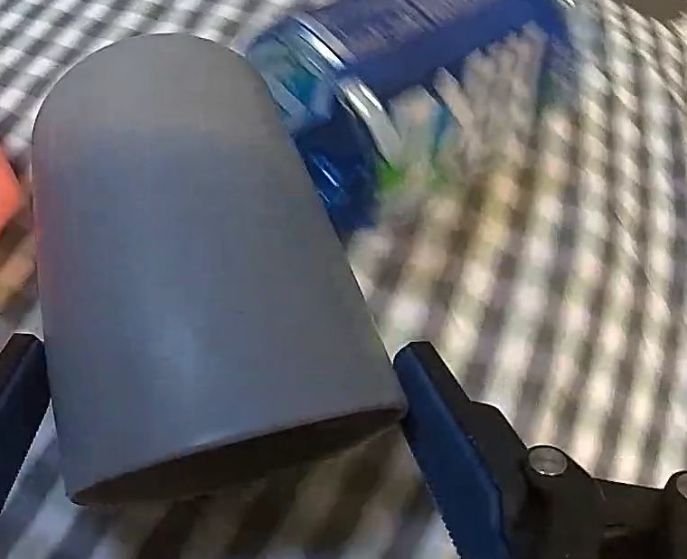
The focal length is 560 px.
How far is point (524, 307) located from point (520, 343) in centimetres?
1.2

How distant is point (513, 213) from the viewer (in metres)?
0.19

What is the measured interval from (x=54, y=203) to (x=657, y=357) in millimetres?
192

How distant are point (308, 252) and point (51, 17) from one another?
194 millimetres

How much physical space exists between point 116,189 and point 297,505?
9.4 centimetres

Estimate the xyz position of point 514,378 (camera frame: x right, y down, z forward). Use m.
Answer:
(0.053, 0.031, 0.163)

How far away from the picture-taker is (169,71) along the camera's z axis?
0.347ft

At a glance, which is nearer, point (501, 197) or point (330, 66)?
point (330, 66)

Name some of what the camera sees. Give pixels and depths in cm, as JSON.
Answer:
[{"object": "checked tablecloth", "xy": [584, 278], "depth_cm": 18.2}, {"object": "blue bottle", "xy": [412, 51], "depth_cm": 12.8}, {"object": "grey cup", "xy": [195, 260], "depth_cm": 8.5}]

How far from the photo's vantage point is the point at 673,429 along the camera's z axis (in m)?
0.16

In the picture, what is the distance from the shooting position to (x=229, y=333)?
0.08m

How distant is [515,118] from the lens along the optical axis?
0.514ft

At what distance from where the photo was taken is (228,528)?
133mm

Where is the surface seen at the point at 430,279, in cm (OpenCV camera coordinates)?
(2.7, 0.1, 17.4)

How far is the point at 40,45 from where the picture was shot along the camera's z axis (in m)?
0.19

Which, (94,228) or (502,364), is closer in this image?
(94,228)

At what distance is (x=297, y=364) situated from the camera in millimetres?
81

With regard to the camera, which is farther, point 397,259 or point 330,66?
point 397,259
